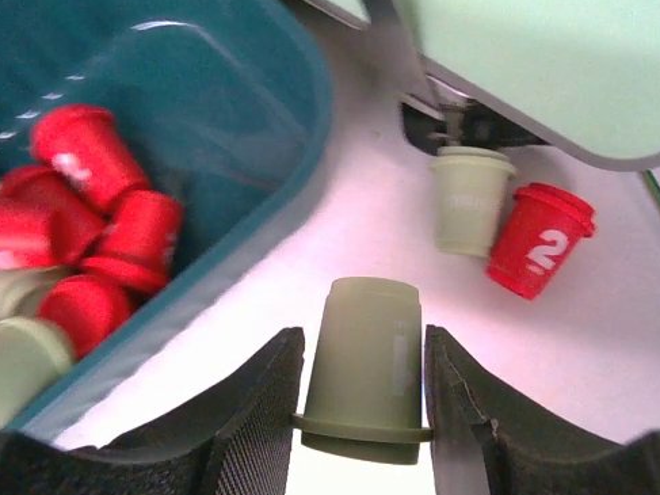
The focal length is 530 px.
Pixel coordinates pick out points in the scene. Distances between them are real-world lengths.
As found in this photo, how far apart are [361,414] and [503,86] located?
0.434ft

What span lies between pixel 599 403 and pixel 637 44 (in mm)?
139

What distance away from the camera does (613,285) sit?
0.730 ft

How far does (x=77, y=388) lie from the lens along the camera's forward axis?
0.599 ft

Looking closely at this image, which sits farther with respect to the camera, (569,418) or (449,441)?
(569,418)

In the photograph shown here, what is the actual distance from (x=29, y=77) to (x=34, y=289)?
11.0 centimetres

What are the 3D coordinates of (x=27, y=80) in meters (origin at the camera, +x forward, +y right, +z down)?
(0.267, -0.144, -0.079)

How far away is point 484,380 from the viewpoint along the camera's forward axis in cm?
9.9

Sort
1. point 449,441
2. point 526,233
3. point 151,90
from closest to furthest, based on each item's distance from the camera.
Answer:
point 449,441 → point 526,233 → point 151,90

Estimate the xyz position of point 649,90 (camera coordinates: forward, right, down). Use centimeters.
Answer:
(16.4, 10.1, -5.0)

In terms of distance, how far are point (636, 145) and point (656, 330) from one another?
3.44 inches

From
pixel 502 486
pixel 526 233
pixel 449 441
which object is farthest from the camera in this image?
pixel 526 233

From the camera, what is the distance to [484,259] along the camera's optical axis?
9.16 inches

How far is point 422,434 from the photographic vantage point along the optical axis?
0.12m

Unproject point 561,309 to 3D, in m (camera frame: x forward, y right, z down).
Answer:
(0.223, 0.100, 0.027)

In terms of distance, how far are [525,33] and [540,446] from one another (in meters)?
0.15

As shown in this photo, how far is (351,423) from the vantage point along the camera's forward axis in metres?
0.12

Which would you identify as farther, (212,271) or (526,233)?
(526,233)

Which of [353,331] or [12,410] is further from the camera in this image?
[12,410]

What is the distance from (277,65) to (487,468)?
0.667ft

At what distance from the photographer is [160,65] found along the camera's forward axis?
0.27 metres

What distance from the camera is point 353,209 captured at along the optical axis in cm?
24.7

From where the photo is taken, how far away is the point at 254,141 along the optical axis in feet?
0.85
